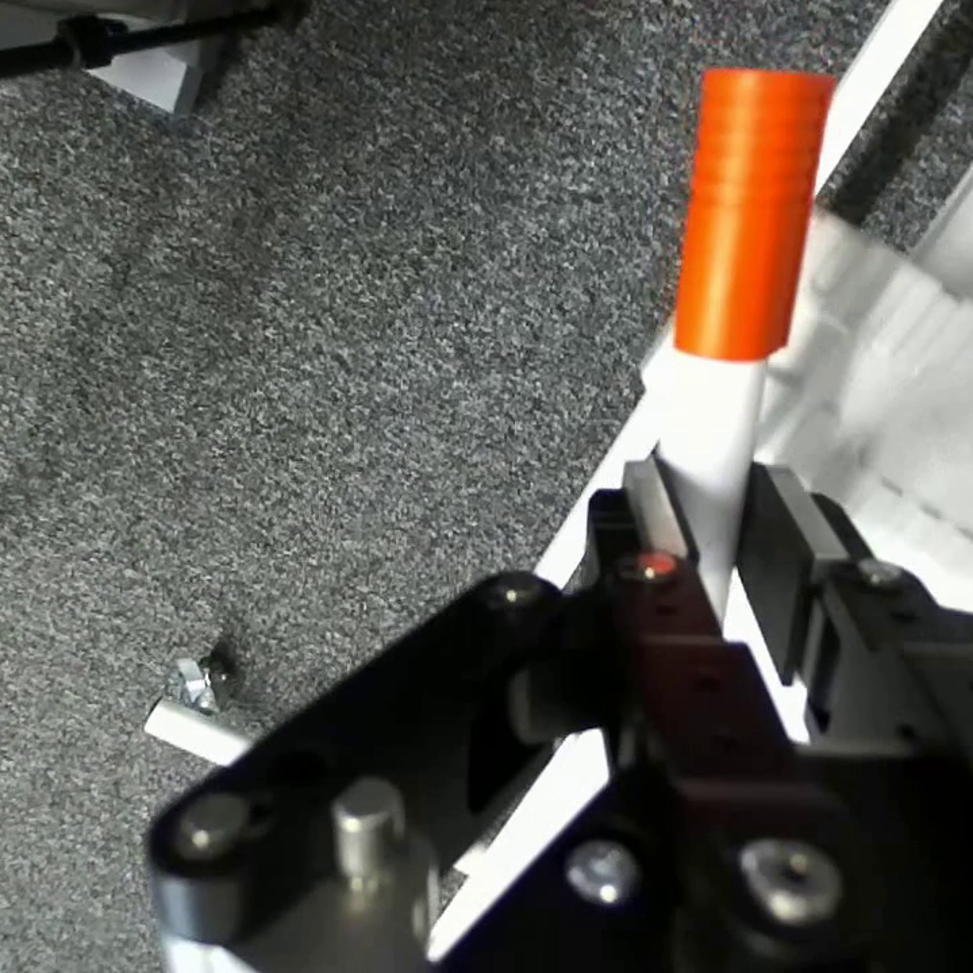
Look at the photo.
**Question:** width of the orange-red cap (mm)? Number only.
**Answer:** 19

**Question:** How long is the orange-red cap, as best you can tell (mm)? Number only.
**Answer:** 45

**Question:** Give me the depth of the orange-red cap. I need it in mm. Number only.
**Answer:** 143

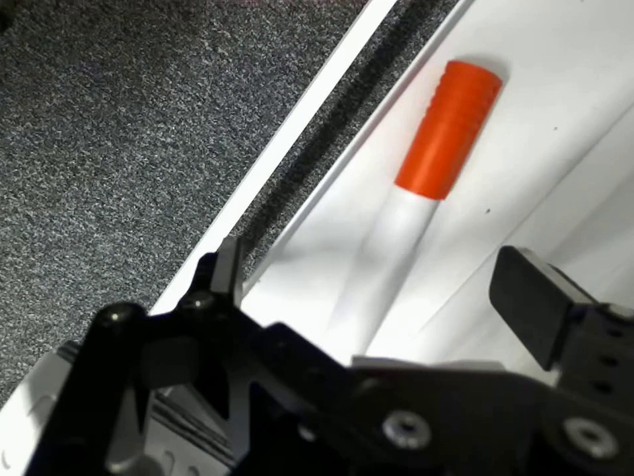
**Question:** width of the red-orange cap (mm)? Number only.
**Answer:** 18

**Question:** Give me the depth of the red-orange cap. I need it in mm. Number only.
**Answer:** 144

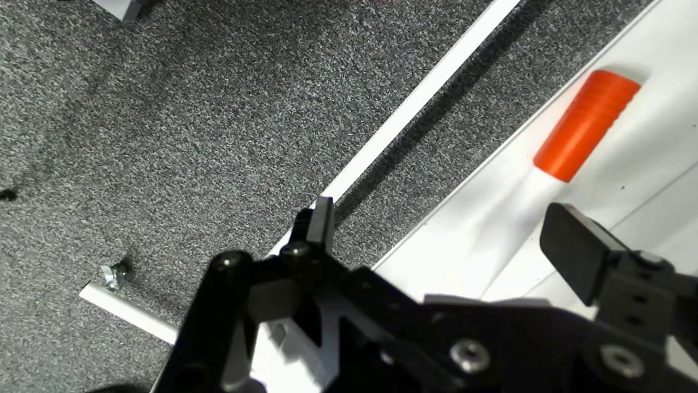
**Question:** Give me the depth of the red-orange cap. I need it in mm. Number only.
**Answer:** 151

